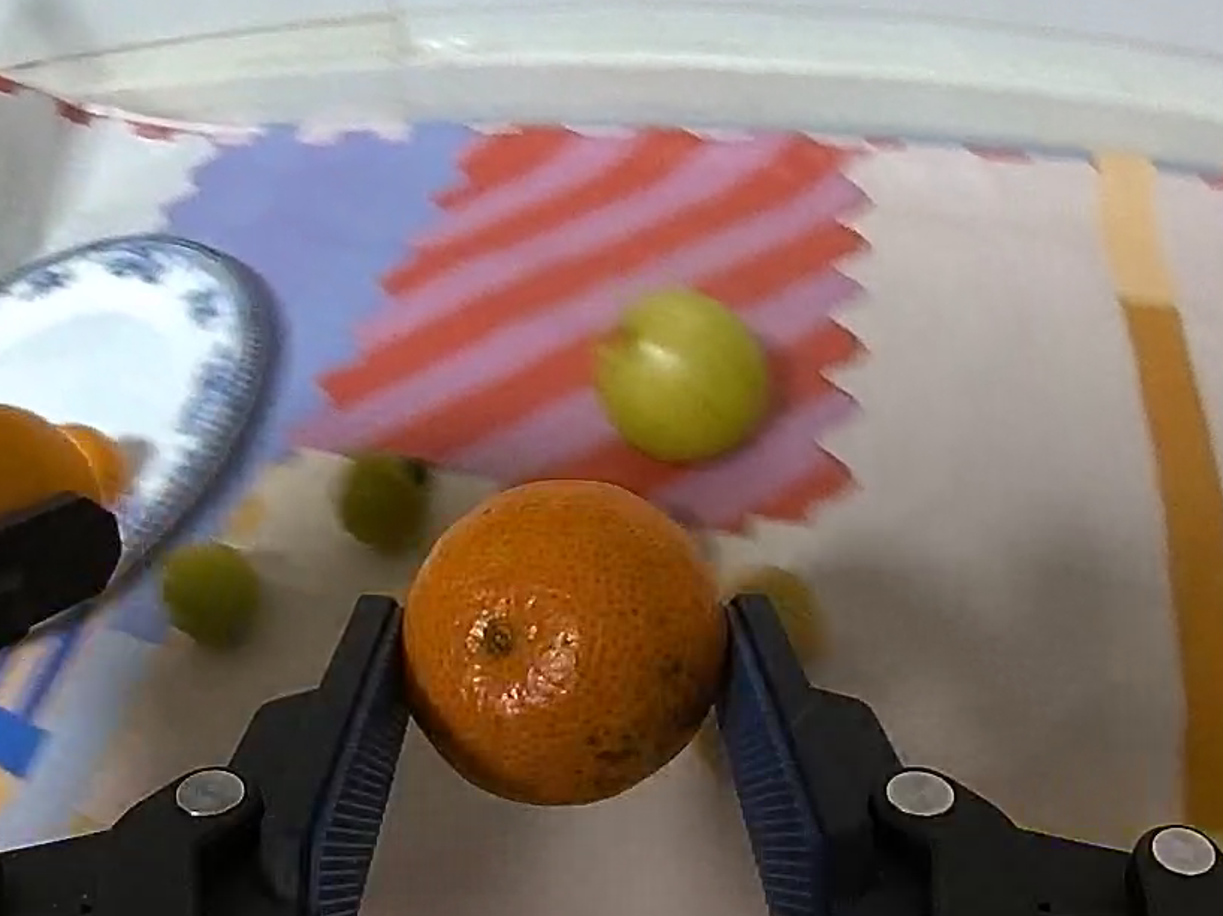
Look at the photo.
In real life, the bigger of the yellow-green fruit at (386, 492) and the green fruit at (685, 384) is the green fruit.
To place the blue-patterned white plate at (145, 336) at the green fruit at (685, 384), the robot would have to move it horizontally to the right in the image.
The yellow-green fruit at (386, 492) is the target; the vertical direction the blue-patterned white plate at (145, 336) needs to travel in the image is down.
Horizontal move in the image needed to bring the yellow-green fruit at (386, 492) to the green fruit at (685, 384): right.
